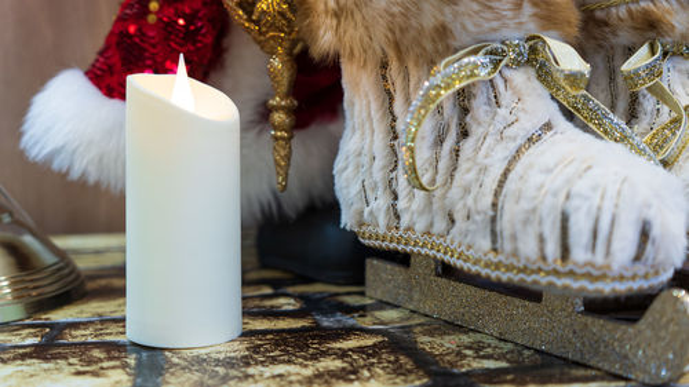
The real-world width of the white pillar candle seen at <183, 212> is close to 0.072 m.
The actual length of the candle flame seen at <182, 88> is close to 0.036 m.
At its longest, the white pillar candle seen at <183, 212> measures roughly 0.185 m.
